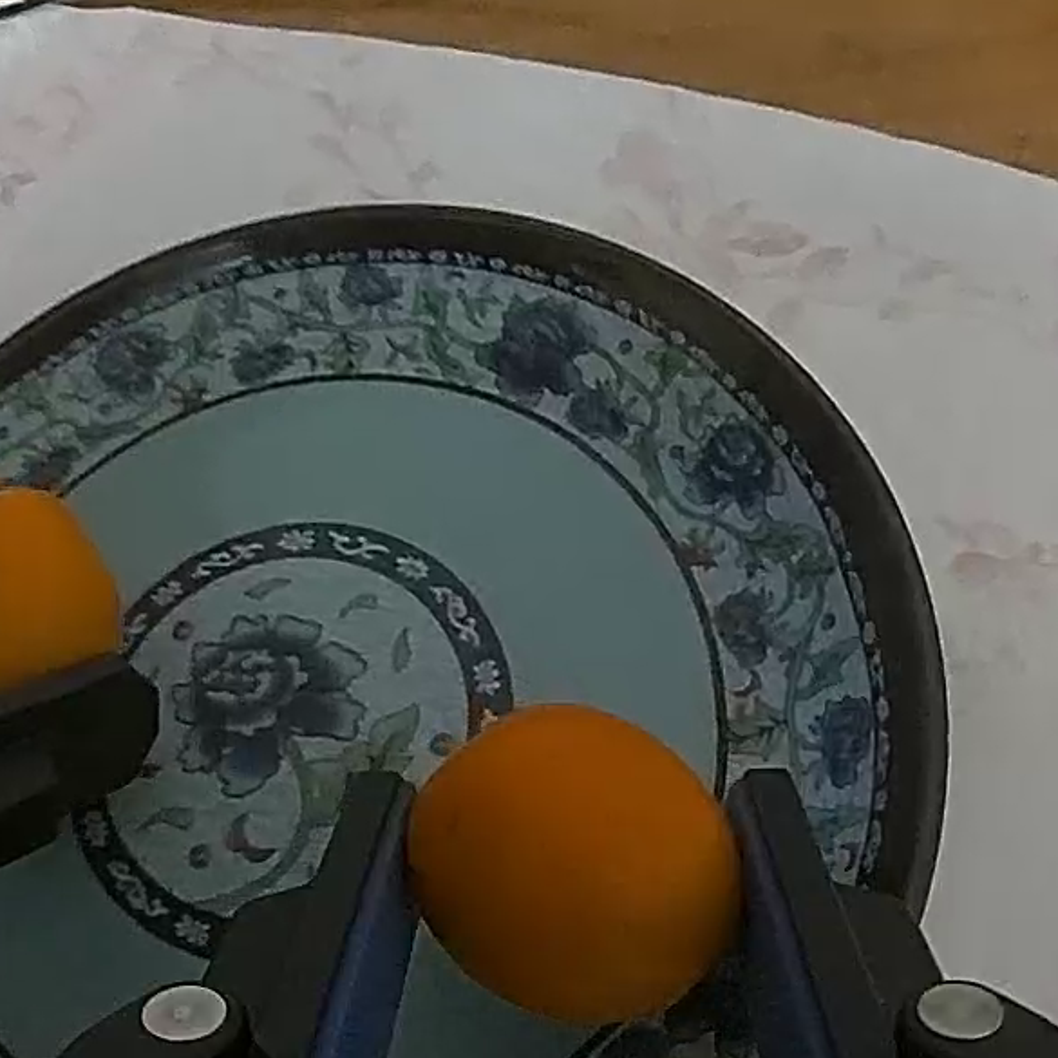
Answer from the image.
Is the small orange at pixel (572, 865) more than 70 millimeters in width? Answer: no
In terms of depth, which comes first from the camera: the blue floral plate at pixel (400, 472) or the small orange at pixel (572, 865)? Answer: small orange
